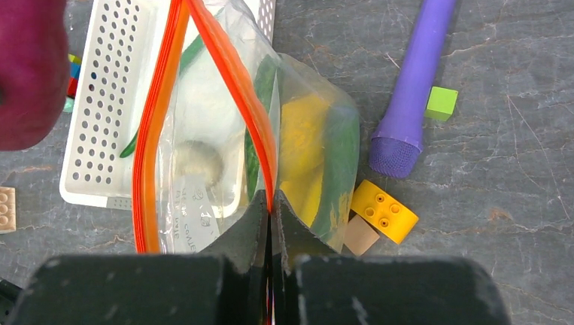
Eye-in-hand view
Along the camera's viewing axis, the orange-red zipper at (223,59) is 5 inches out.
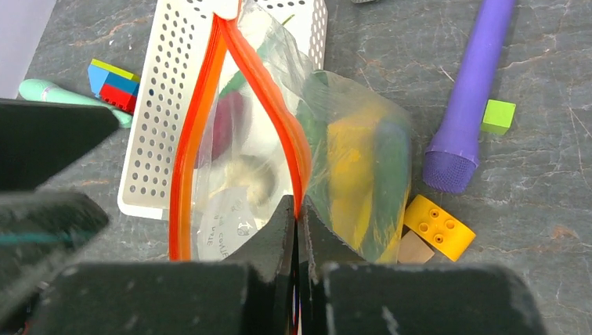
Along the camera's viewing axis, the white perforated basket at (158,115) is 17 inches out.
